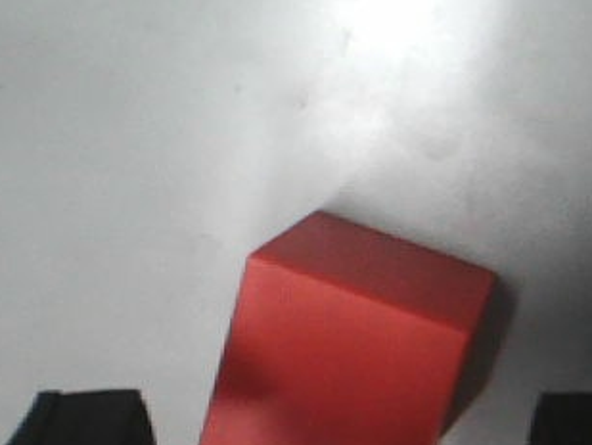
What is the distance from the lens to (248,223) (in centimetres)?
17.5

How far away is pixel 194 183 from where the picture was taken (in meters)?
0.177

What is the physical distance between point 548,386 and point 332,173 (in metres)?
0.052

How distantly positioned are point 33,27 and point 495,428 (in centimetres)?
11.3

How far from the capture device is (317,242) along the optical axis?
157 millimetres

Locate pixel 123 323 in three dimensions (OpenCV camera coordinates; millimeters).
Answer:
(-34, 20, 189)

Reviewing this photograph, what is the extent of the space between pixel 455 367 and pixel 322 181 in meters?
0.046

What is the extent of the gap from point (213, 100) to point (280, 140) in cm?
1.5

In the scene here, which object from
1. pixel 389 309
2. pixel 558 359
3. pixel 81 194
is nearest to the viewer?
pixel 389 309

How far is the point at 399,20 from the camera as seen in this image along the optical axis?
0.519 ft

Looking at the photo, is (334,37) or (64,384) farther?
(64,384)

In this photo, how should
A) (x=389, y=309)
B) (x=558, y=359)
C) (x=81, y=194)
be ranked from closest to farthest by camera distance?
(x=389, y=309), (x=558, y=359), (x=81, y=194)

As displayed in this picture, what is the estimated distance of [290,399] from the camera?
0.147 meters

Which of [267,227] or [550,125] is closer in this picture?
[550,125]

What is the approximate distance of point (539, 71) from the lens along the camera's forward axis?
0.500ft

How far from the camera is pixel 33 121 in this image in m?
0.186

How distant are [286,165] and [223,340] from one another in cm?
3.7

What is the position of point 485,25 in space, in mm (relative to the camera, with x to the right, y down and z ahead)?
(31, -32, 154)

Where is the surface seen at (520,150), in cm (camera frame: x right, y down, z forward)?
(3.7, -1.2, 15.6)

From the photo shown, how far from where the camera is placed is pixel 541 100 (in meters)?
0.153

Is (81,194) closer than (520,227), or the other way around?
(520,227)

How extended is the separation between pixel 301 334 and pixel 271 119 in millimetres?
44

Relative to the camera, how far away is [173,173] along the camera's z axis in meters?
0.178
